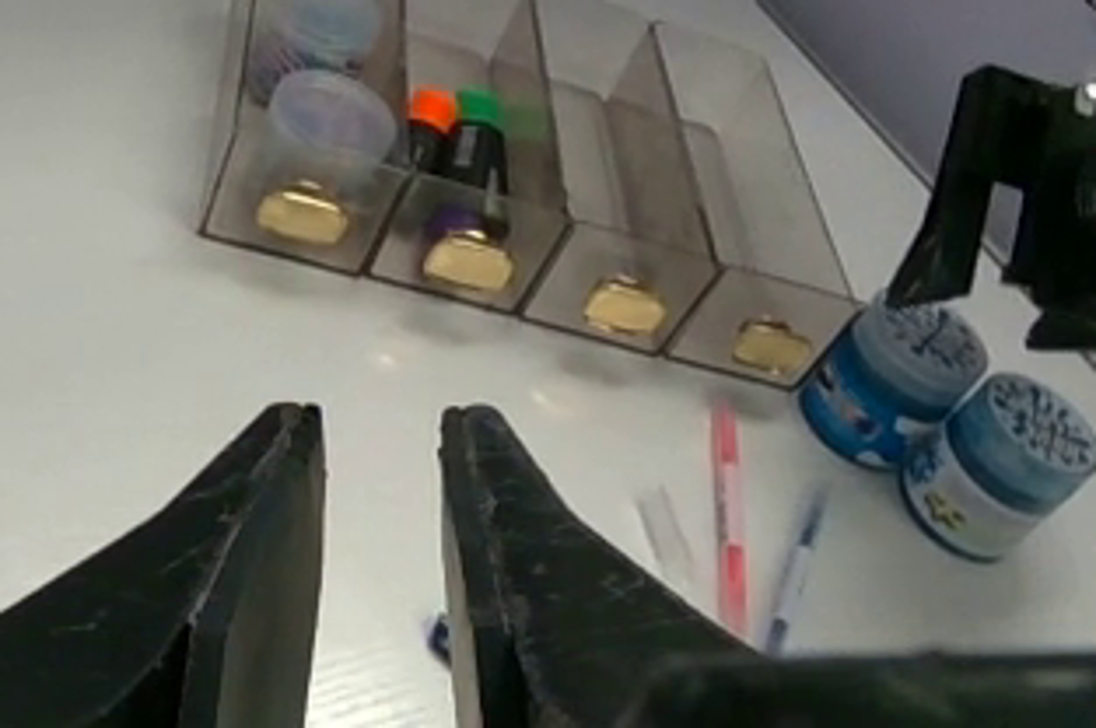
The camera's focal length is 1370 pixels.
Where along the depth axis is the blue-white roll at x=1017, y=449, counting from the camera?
Relative to the camera, the blue-white roll at x=1017, y=449 sits at a depth of 62.5 centimetres.
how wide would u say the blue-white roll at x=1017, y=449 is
The real-world width of the blue-white roll at x=1017, y=449 is close to 6.1 centimetres.
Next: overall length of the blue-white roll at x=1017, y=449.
The length of the blue-white roll at x=1017, y=449 is about 9.0 centimetres.
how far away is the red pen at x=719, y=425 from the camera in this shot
The red pen at x=719, y=425 lies at roughly 66.2 centimetres from the camera.
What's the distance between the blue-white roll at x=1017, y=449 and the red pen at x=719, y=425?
Taking depth into account, the blue-white roll at x=1017, y=449 and the red pen at x=719, y=425 are 13.5 centimetres apart.
